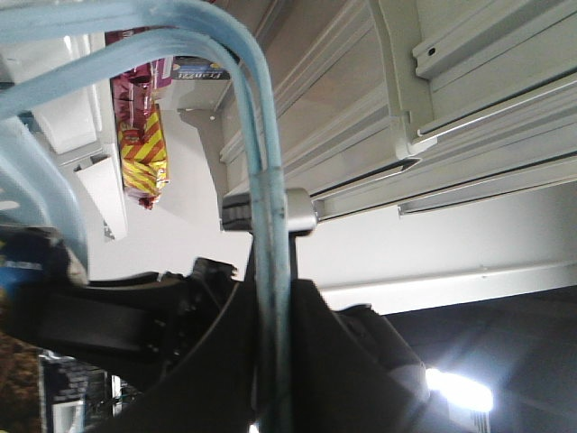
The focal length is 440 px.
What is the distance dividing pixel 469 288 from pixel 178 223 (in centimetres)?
112.3

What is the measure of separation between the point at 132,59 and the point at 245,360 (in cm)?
9.4

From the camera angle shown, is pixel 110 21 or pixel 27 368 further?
pixel 27 368

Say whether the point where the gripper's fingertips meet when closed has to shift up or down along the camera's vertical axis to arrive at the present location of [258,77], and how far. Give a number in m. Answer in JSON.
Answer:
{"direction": "up", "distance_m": 0.059}

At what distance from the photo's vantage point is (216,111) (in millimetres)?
1287

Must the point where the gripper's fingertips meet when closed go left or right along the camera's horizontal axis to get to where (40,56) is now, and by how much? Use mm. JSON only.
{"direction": "left", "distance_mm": 95}

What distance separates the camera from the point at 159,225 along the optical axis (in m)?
1.376

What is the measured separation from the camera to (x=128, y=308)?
0.790 feet

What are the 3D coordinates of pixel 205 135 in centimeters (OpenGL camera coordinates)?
(-21.3, 18.1, -127.7)

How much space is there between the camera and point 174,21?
107 millimetres

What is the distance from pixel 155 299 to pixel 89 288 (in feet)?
0.121

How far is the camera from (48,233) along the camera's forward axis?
233 millimetres

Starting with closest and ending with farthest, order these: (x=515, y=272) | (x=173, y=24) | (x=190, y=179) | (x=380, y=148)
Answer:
(x=173, y=24), (x=380, y=148), (x=190, y=179), (x=515, y=272)

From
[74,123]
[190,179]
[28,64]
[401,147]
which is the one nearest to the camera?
[28,64]

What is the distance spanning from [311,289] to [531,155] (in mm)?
726

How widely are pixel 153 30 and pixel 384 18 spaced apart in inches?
13.84

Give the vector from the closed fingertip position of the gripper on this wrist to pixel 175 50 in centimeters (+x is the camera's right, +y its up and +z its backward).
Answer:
(-2.9, 7.1, -0.3)

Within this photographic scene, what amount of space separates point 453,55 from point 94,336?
13.27 inches

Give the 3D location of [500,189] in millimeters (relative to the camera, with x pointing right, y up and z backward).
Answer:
(505, 20, -1022)

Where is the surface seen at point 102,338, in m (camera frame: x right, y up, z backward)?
(-0.092, -0.073, -0.233)

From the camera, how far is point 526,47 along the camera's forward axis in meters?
0.322

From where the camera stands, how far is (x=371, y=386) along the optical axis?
0.222ft

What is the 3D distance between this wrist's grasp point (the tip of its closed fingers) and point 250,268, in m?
0.198

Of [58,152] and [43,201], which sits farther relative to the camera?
[58,152]

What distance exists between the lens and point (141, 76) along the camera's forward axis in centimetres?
45.6

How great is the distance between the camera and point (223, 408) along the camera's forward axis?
0.062m

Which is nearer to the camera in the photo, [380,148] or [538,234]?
[380,148]
